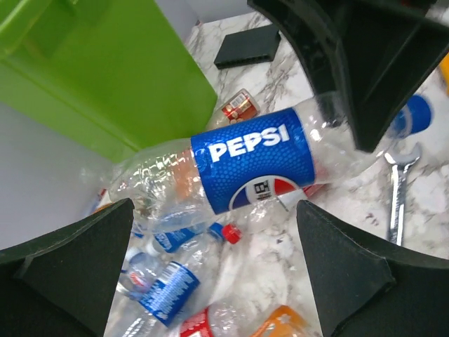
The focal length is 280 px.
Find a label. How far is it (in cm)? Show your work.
Pixel: (256, 159)
Opposite edges: (200, 176), (306, 143)
Apparent size = √((306 - 200)² + (176 - 143)²) = 111 px
Real size ≈ 7.4 cm
Distance from the camera = focal length × real size / apparent size = 280 × 7.4 / 111 = 18.7 cm
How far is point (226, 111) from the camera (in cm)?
55.0
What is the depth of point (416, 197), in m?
0.37
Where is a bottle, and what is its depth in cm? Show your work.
Pixel: (179, 182)
Opposite edges: (259, 116), (282, 194)
Apparent size = √((282 - 259)² + (194 - 116)²) = 81 px
Real size ≈ 5.7 cm
Distance from the camera = focal length × real size / apparent size = 280 × 5.7 / 81 = 19.7 cm
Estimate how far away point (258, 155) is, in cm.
18.2
